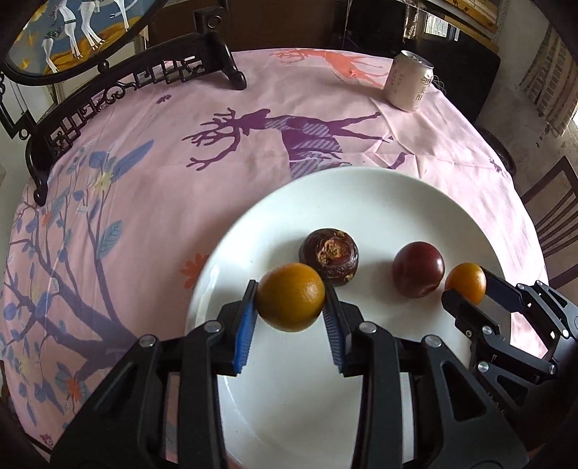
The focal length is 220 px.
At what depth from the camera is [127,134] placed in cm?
22.2

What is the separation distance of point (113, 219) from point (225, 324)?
0.575 ft

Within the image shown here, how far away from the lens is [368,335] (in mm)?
68

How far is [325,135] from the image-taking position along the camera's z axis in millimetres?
221

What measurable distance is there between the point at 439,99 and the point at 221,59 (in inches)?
15.82

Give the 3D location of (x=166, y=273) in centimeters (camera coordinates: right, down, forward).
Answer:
(-9.3, 3.4, 14.7)

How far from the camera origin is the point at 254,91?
0.876ft

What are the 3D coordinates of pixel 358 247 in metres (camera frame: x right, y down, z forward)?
(0.052, 0.014, 0.160)

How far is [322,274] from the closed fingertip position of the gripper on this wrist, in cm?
2.2

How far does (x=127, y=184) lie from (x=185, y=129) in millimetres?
92

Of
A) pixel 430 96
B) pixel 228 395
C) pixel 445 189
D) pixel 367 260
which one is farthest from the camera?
pixel 430 96

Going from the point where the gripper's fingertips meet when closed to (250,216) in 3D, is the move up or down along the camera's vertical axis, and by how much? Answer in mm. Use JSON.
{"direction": "up", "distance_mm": 43}

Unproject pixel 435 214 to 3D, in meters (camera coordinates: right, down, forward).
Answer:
(0.126, -0.012, 0.160)

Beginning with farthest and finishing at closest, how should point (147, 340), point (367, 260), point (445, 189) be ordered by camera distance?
point (445, 189) → point (367, 260) → point (147, 340)

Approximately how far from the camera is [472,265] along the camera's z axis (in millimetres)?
124

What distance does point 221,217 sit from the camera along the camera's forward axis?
0.168 meters

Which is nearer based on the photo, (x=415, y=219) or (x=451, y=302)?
(x=451, y=302)

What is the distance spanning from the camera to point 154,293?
0.140 meters

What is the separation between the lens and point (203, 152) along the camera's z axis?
20.1 centimetres

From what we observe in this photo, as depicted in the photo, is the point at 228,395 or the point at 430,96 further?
the point at 430,96

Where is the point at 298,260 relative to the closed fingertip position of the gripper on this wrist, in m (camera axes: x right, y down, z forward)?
(0.007, -0.013, 0.022)

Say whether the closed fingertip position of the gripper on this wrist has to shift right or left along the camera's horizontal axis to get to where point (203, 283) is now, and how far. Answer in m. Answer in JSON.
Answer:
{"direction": "left", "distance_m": 0.048}

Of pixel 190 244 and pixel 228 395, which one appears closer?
pixel 228 395

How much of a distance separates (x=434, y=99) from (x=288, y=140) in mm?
334

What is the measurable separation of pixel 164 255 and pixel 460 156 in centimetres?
36.2

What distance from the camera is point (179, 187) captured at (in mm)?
180

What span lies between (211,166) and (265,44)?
0.874 metres
